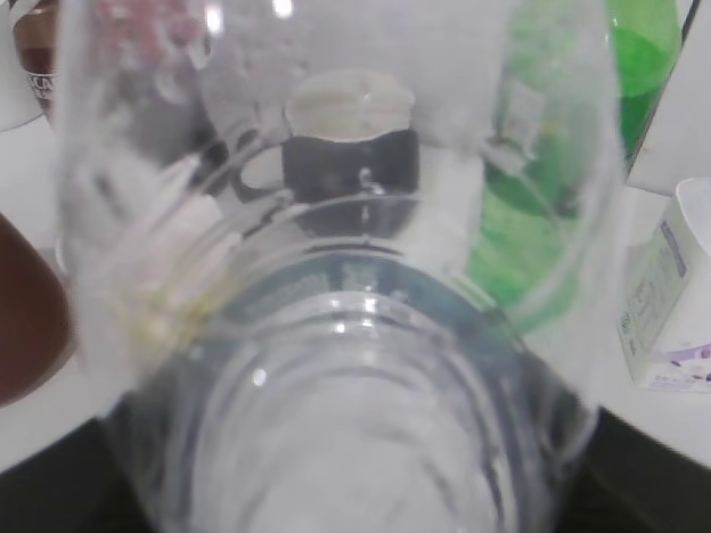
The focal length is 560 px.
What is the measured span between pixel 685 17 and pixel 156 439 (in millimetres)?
329

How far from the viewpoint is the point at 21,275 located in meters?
0.267

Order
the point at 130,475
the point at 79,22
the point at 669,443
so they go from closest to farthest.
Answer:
1. the point at 130,475
2. the point at 669,443
3. the point at 79,22

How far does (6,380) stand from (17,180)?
0.608 feet

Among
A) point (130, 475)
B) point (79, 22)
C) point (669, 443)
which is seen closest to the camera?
point (130, 475)

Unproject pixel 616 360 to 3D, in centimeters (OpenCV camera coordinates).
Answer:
(13.1, 4.7, 28.4)

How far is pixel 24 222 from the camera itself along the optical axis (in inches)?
14.48

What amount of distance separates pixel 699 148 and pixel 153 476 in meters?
0.376

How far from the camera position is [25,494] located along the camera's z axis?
64 mm

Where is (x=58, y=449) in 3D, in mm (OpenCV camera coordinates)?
(-39, 24, 74)

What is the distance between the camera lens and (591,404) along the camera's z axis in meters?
0.269

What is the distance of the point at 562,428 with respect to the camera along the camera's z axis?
0.260 feet

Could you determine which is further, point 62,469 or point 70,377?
point 70,377

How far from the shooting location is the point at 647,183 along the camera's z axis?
0.367m

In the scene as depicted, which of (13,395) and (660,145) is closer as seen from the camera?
(13,395)

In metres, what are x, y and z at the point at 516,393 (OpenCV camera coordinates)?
(0.025, 0.020, 0.089)

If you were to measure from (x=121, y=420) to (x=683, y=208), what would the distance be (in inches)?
9.18

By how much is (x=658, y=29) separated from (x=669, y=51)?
0.011 metres

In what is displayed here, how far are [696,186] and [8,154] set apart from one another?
444 millimetres

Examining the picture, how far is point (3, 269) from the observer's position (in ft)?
0.840

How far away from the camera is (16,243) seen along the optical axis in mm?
269

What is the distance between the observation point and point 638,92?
0.220 m

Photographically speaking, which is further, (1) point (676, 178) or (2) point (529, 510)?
(1) point (676, 178)
